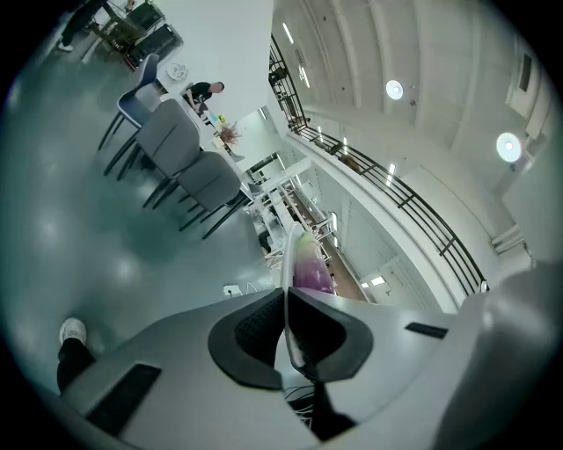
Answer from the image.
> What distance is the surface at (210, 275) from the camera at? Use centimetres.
122.6
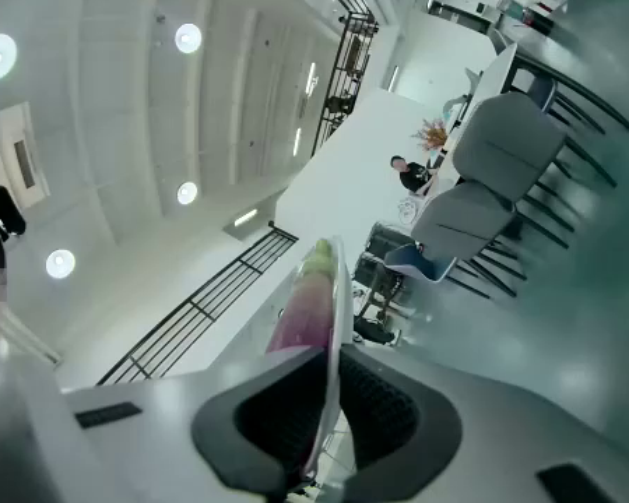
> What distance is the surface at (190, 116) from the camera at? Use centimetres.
471.1
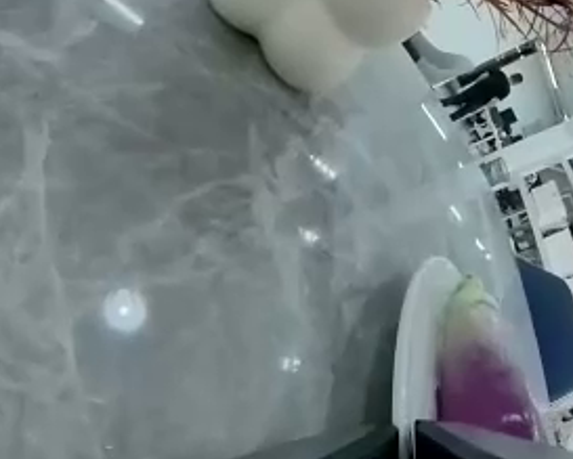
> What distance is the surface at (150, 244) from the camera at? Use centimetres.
9.7
